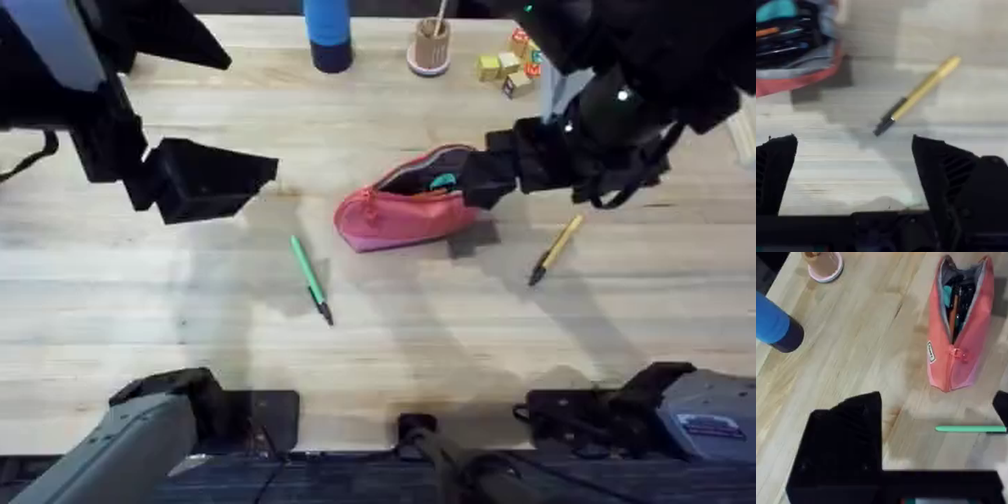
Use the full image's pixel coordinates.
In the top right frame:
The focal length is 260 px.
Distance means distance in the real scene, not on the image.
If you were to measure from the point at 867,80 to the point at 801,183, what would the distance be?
182 millimetres

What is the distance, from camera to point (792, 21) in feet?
0.81

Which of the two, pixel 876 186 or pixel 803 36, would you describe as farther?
pixel 876 186

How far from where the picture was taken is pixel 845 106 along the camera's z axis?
0.34m

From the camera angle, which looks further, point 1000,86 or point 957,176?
point 1000,86

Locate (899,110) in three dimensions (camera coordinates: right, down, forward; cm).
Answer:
(2.2, -2.1, 34.4)

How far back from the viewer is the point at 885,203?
0.42m

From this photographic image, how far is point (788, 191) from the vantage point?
375 mm

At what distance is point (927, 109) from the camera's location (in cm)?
36.2

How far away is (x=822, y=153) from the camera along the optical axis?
1.178ft

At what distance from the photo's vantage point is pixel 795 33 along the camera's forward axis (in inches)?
10.05

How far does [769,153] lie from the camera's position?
0.15 m

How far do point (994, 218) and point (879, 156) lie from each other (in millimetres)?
273

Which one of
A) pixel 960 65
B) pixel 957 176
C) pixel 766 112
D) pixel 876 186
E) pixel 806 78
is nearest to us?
pixel 957 176

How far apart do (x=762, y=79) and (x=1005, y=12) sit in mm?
292

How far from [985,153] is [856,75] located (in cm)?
23.7

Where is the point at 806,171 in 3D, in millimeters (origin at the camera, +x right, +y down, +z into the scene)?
(-111, 66, 366)

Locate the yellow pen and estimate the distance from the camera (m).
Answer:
[918, 94], 0.340 m
